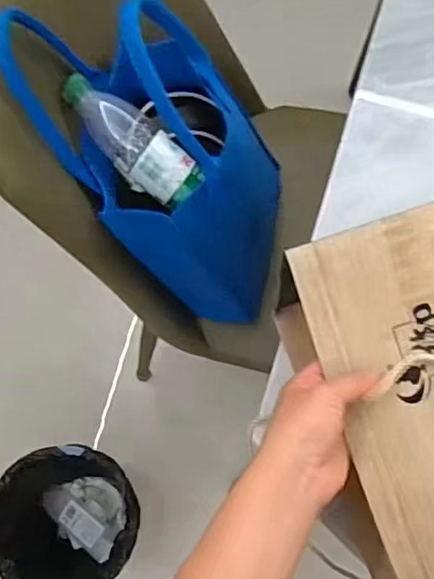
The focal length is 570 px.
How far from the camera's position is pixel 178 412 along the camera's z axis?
4.219ft

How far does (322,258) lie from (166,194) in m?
0.309

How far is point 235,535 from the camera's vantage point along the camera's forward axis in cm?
32.0

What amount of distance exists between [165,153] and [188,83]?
0.076 meters

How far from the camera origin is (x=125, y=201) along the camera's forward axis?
74.6cm

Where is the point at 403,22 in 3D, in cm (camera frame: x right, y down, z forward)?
(19.2, -25.7, 65.2)

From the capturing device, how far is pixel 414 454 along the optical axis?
402 millimetres

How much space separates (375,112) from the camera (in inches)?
24.47

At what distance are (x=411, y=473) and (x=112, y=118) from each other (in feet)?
1.638

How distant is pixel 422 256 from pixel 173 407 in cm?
93.5

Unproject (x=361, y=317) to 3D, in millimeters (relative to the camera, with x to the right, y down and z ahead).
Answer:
(108, 24, 426)

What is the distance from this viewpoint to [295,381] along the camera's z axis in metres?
0.421

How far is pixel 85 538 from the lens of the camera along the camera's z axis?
1032 mm

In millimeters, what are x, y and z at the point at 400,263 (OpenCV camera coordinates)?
(138, -15, 436)

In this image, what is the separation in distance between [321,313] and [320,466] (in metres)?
0.119

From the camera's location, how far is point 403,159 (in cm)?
60.0

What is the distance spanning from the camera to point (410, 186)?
58.2 cm

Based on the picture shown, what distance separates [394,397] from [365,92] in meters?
0.346
